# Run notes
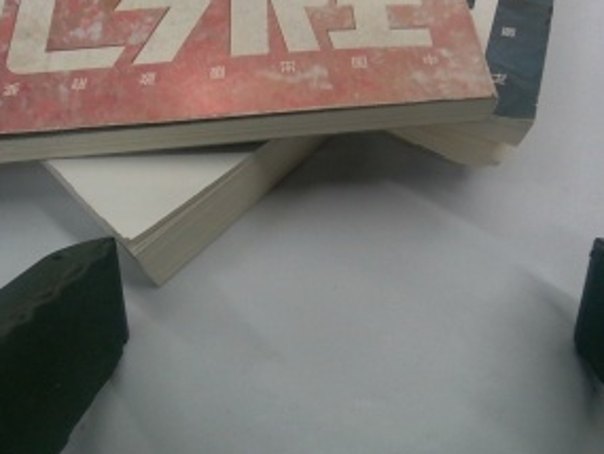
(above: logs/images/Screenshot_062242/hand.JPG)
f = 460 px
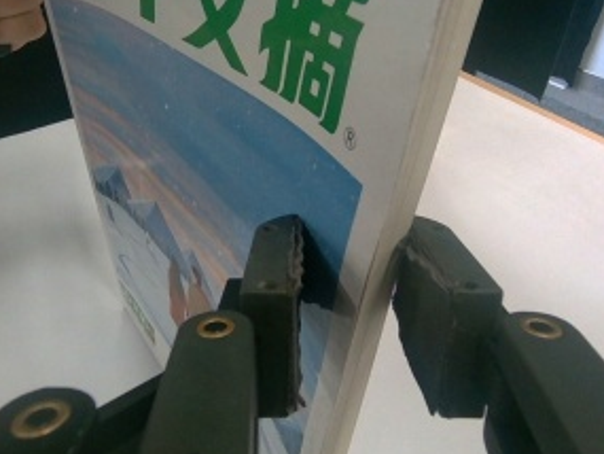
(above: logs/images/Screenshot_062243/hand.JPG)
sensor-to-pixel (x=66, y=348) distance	11.0 inches
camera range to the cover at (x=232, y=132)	4.5 inches
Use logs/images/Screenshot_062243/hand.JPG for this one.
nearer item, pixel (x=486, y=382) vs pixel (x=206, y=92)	pixel (x=486, y=382)
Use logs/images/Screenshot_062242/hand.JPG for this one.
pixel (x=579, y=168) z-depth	4.5 inches
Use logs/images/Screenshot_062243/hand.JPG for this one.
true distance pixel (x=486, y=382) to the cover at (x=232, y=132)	3.1 inches
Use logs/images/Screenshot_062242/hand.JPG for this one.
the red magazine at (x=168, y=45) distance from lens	3.5 inches
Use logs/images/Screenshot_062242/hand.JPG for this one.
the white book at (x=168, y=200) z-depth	3.4 inches
